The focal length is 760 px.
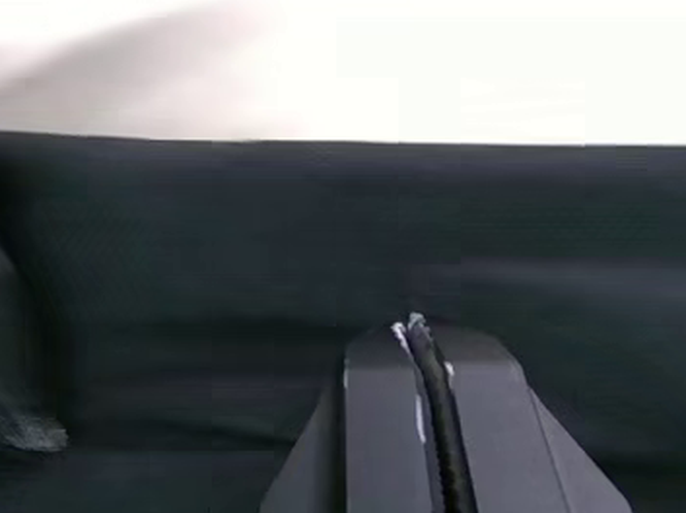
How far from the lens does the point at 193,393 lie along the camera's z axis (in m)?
0.101

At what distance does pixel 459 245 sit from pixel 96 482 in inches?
2.37

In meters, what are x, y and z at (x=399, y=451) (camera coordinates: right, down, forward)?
(0.005, 0.017, 0.064)

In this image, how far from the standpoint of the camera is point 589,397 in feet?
0.324

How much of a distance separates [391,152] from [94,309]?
0.170 feet

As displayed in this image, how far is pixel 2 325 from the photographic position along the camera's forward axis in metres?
0.101

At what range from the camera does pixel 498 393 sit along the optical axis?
0.235ft

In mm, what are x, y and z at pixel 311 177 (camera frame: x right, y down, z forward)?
(-5, -12, 120)

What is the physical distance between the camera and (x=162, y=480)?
93 millimetres

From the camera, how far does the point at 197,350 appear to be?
0.105 metres

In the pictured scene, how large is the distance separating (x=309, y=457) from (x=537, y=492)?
0.020 m

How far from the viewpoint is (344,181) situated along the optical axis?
4.73 inches

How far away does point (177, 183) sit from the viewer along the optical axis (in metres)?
0.119

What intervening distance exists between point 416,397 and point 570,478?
0.050 ft

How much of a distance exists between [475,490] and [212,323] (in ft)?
0.180

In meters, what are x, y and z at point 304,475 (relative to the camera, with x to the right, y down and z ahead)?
(-0.003, 0.019, 0.066)

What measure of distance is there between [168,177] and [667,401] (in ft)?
0.257

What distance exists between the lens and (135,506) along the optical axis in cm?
9.1
